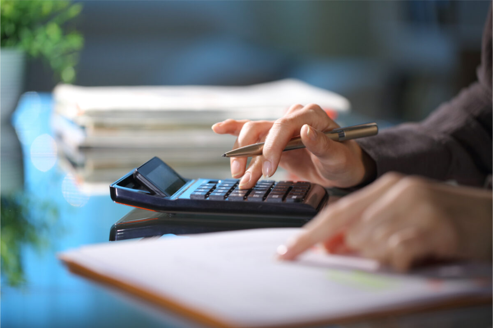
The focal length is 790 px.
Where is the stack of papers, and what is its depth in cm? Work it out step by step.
Position in the image: (165, 121)
Opposite edges: (56, 135), (345, 99)
Size in pixels = √((345 - 56)² + (135 - 99)²) = 291 px
Physical size ≈ 32.7 cm
Depth = focal length · physical size / size in pixels = 790 · 32.7 / 291 = 88.8 cm
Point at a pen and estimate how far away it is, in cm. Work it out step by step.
Position in the image: (298, 140)
Opposite edges: (224, 156), (377, 128)
Size in pixels = √((377 - 224)² + (156 - 128)²) = 156 px
Physical size ≈ 13.4 cm
Depth = focal length · physical size / size in pixels = 790 · 13.4 / 156 = 67.9 cm
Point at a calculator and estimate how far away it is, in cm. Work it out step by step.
Position in the image: (215, 194)
Opposite edges: (110, 186), (325, 202)
Size in pixels = √((325 - 110)² + (202 - 186)²) = 216 px
Physical size ≈ 16.3 cm
Depth = focal length · physical size / size in pixels = 790 · 16.3 / 216 = 59.6 cm
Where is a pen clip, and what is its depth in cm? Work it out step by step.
Position in the image: (354, 127)
Opposite edges: (330, 131), (376, 123)
Size in pixels = √((376 - 330)² + (131 - 123)²) = 47 px
Physical size ≈ 4.0 cm
Depth = focal length · physical size / size in pixels = 790 · 4.0 / 47 = 67.2 cm
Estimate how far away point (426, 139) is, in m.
0.744
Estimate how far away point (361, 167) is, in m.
0.703
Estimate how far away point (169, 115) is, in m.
0.888
